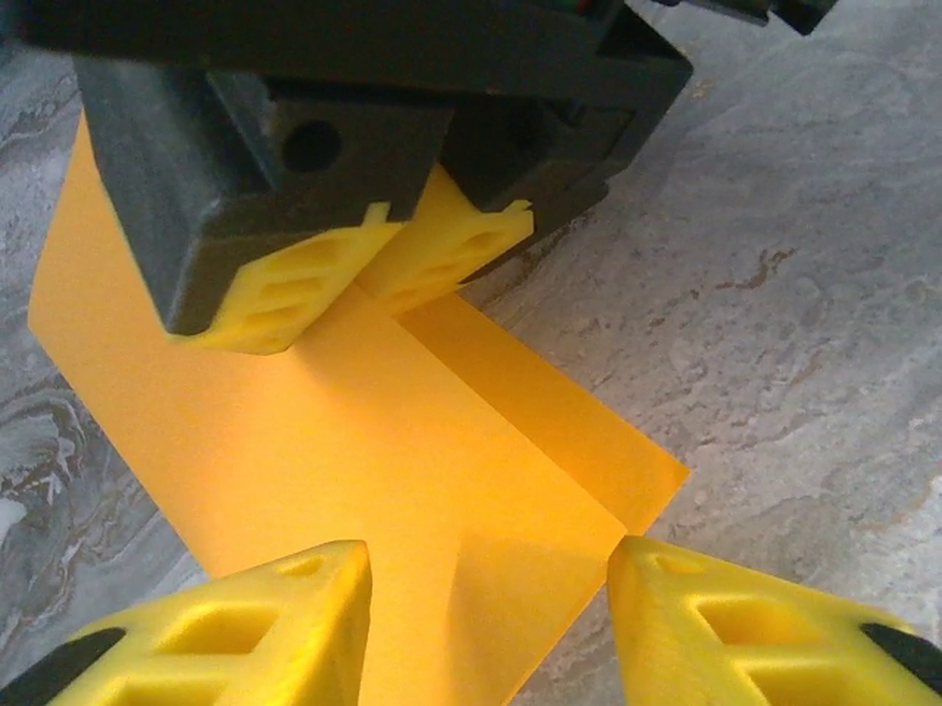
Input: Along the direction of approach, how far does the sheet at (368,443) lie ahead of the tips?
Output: 0.9 inches
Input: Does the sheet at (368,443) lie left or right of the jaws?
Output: left
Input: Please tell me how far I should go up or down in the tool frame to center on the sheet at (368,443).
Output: up 0.4 inches
